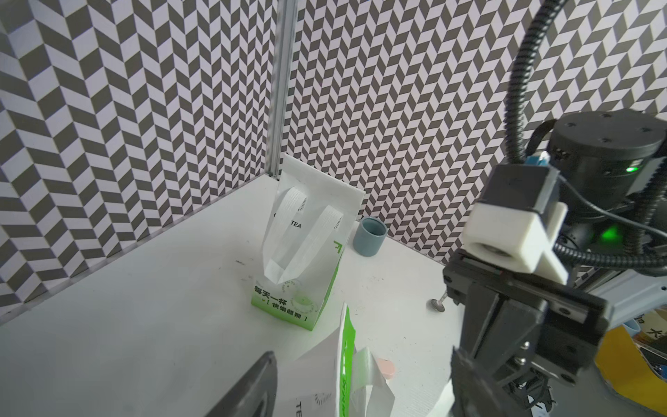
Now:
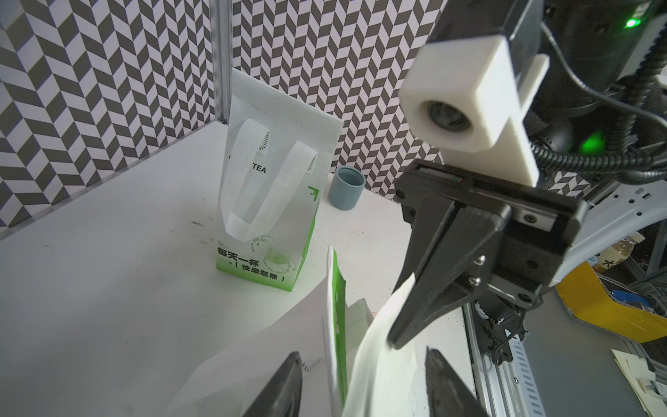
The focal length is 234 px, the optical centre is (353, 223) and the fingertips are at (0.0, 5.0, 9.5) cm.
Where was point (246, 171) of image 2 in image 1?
[286, 227]
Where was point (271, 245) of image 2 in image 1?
[298, 288]
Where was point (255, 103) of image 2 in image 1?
[298, 177]
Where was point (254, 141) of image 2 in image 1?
[295, 205]
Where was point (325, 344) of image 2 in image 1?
[334, 382]
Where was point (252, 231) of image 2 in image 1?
[285, 275]
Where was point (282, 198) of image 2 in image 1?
[311, 250]
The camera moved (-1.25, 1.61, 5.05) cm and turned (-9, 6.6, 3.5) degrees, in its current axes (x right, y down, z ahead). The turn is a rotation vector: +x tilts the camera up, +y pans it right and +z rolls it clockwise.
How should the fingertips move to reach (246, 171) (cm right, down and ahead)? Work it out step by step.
In image 1: (286, 227)
Lens distortion: small, but non-square pixels can throw off triangulation
Depth: about 26.5 cm
Right of the camera: about -12.2 cm
Down from the camera: about -5.5 cm
Offset = (right, down, depth) - fingertips = (-12.2, -5.5, 26.5) - (0.0, 5.0, 9.5) = (-12.2, -10.5, 17.0) cm
Between the fingers? no
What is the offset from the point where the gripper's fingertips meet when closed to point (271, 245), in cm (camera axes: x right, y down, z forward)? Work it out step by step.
In image 1: (298, 288)
Lens distortion: small, but non-square pixels can throw off triangulation
Depth: about 31.7 cm
Right of the camera: about -11.3 cm
Down from the camera: about 2.9 cm
Offset = (right, down, depth) - fingertips = (-11.3, 2.9, 31.7) - (0.0, 5.0, 9.5) = (-11.3, -2.1, 22.2) cm
Between the fingers? no
